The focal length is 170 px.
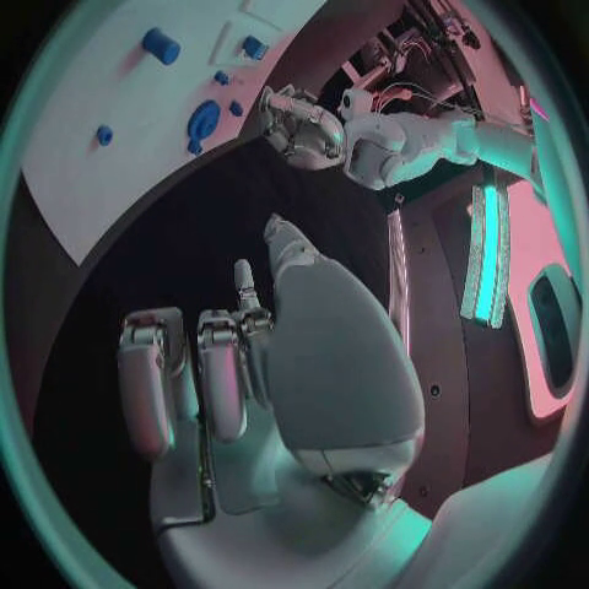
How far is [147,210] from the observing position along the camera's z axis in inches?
9.09

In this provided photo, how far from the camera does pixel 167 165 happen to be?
0.641 feet

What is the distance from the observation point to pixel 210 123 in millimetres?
191
